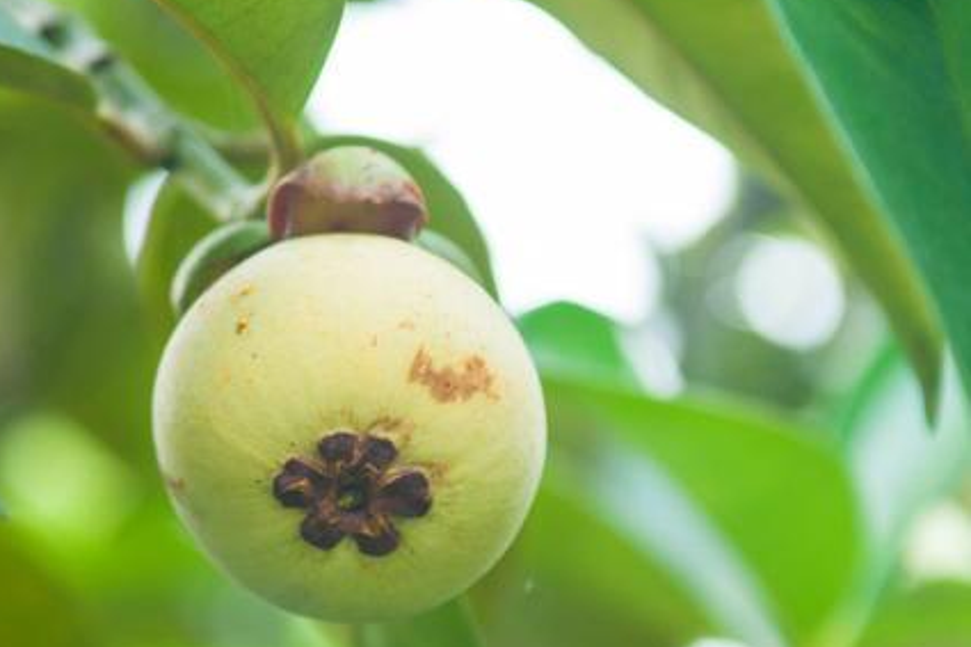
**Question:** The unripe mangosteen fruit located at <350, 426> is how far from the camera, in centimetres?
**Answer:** Around 41.6 cm

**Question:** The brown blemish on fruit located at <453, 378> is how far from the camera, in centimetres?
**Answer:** Around 41.5 cm

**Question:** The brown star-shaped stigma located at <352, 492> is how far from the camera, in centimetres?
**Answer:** Around 41.4 cm

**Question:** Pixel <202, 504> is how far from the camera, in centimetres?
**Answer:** Around 42.4 cm

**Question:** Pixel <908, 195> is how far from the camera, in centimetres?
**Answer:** Around 41.3 cm

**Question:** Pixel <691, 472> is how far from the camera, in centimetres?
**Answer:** Around 68.1 cm

